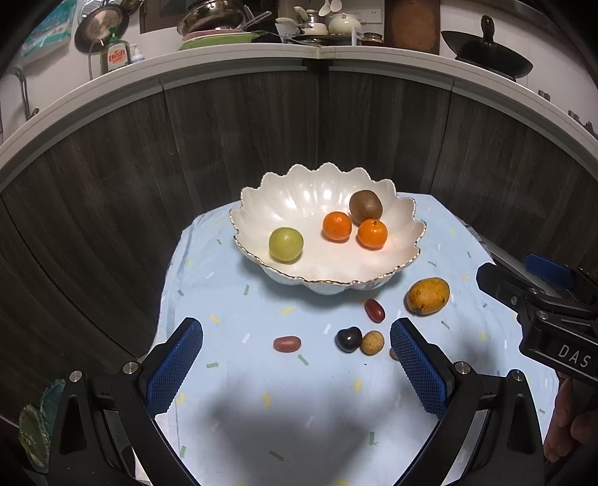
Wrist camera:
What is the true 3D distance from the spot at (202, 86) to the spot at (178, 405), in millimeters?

539 mm

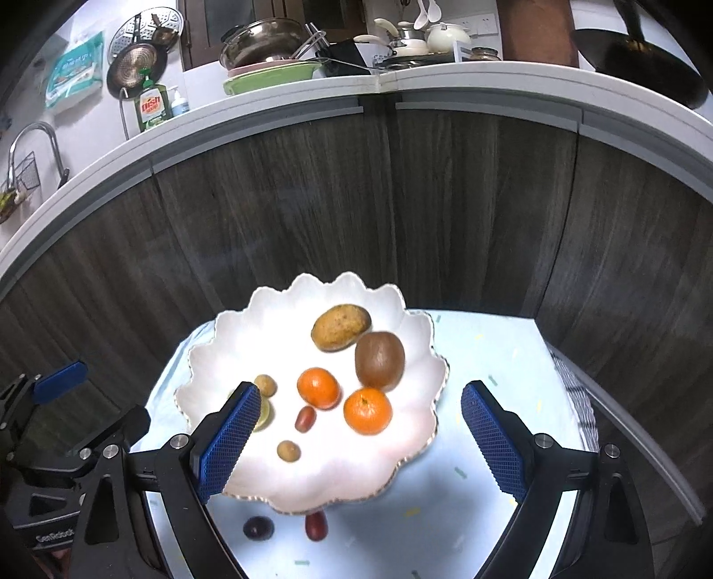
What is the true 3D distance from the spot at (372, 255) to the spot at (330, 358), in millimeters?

366 mm

